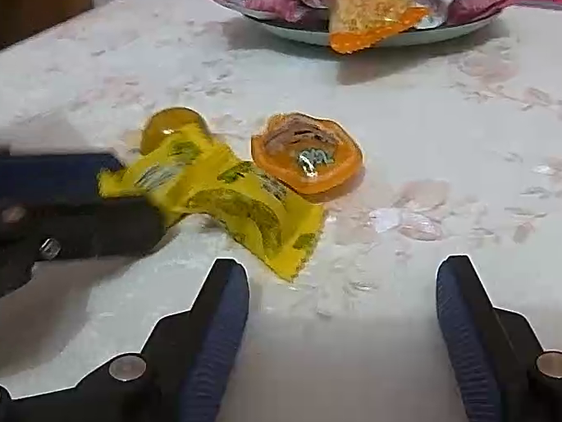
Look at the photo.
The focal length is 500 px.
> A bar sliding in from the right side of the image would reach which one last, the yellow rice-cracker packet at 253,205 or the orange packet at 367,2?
The yellow rice-cracker packet.
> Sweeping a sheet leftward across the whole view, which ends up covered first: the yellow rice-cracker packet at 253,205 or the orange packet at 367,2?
The orange packet.
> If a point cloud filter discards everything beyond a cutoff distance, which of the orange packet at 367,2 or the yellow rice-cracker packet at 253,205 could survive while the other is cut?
The yellow rice-cracker packet.
